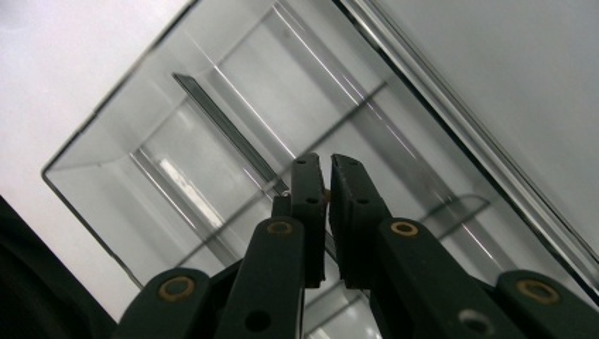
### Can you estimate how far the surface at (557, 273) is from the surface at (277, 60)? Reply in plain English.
roughly 0.157 m

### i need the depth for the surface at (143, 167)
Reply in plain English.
The depth is 0.155 m.

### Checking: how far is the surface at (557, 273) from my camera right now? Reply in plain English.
It's roughly 0.136 m from the lens.

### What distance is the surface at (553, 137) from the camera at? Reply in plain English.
About 0.128 m.

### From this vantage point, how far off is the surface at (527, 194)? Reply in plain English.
0.093 m.

